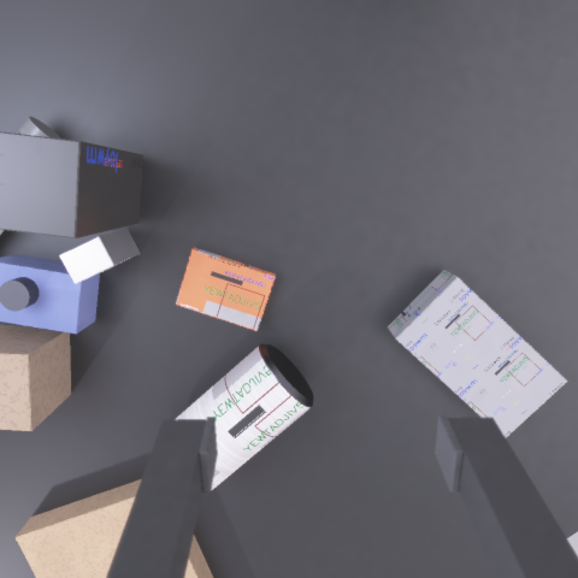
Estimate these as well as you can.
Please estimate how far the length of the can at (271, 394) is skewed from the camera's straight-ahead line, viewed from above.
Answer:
48°.
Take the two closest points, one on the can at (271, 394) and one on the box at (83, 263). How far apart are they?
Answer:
12.4cm.
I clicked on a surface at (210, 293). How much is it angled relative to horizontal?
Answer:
0°.
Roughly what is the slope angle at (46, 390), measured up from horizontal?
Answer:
90°.
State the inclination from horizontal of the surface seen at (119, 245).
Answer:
90°.
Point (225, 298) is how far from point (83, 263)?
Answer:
11.9cm.
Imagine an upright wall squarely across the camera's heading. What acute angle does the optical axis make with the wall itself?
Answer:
11°.
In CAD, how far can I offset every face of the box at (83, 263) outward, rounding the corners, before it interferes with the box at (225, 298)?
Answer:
4.3cm.
